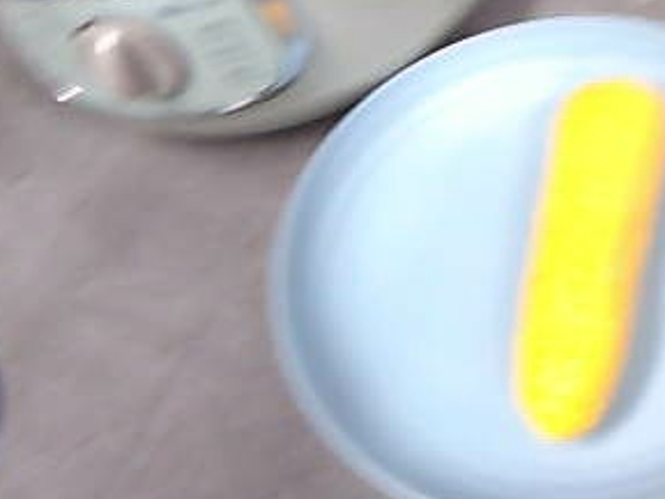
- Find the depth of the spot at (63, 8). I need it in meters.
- It's roughly 0.372 m from the lens.
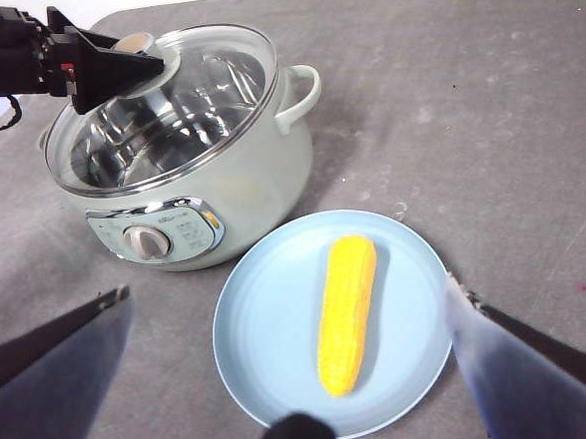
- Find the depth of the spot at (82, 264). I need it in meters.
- It's roughly 0.523 m from the lens.
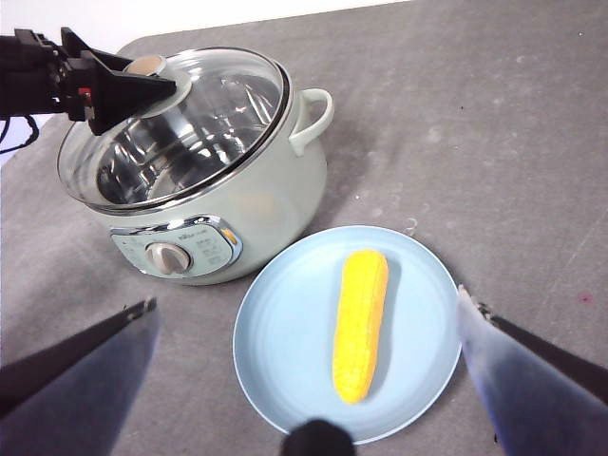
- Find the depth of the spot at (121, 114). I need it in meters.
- It's roughly 0.378 m from the lens.
